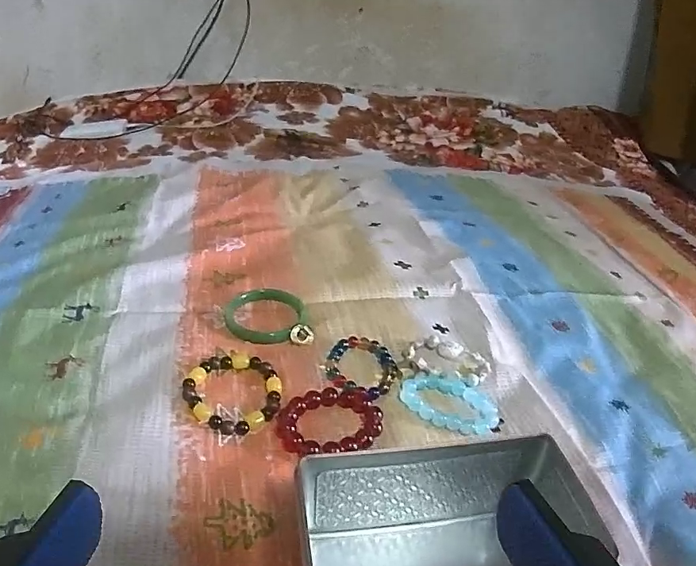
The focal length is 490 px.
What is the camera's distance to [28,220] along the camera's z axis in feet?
1.93

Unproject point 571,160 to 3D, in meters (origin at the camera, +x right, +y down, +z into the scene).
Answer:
(0.541, -0.308, 1.076)

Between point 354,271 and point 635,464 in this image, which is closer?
point 635,464

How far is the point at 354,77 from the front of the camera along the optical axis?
1.15 meters

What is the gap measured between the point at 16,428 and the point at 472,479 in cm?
31.3

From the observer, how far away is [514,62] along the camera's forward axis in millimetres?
1198

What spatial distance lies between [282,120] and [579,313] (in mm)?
735

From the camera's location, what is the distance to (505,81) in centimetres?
122.3

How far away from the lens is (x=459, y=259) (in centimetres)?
56.9

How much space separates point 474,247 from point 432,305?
0.17 metres

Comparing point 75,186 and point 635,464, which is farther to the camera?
point 75,186

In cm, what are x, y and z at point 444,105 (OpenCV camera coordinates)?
(24.3, -44.4, 115.0)

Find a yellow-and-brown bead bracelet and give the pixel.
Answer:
[232,395]

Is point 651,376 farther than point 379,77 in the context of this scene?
No

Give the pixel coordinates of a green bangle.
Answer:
[263, 317]

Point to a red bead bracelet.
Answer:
[328, 421]

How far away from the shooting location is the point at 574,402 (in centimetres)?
38.1

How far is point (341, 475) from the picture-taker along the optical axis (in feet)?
0.76

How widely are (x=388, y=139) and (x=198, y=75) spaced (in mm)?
480

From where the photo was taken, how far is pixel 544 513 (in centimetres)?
9.1
